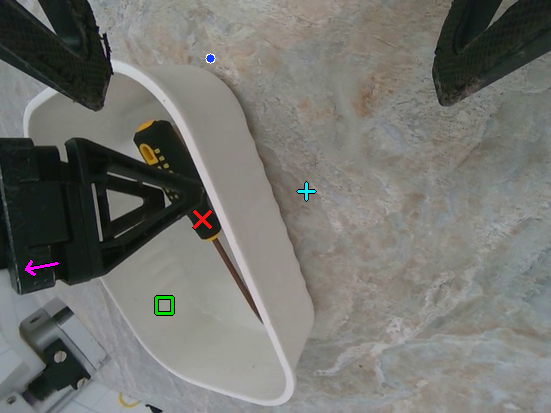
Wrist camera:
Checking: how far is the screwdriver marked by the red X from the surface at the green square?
11.6 cm

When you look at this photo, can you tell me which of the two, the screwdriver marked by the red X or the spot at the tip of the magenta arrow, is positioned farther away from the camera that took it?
the screwdriver marked by the red X

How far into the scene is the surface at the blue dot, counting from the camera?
20.9 cm

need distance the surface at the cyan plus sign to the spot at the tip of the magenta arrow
15.2 cm

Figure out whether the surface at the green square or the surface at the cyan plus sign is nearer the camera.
the surface at the cyan plus sign

